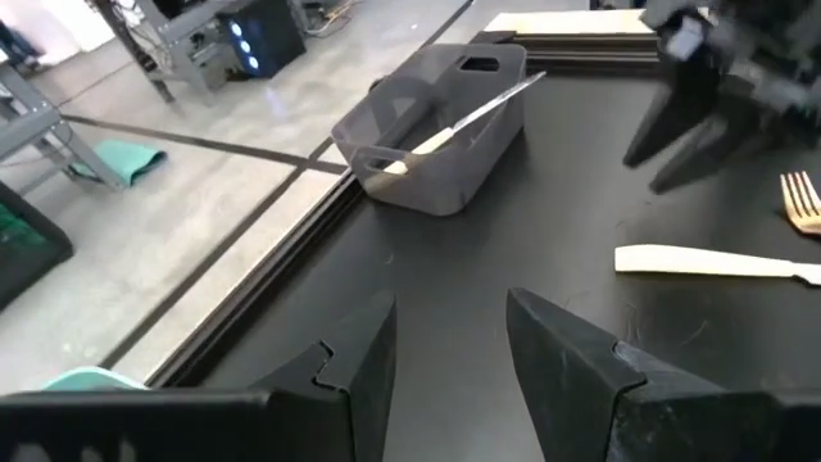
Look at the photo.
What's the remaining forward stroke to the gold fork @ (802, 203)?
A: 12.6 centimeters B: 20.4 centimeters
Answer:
B: 20.4 centimeters
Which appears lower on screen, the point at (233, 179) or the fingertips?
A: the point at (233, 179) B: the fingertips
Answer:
B: the fingertips
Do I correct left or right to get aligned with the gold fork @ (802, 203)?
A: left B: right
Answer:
B: right
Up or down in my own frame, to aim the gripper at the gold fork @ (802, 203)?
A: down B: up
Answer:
A: down
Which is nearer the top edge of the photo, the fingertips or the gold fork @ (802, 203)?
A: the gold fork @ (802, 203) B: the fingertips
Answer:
A: the gold fork @ (802, 203)
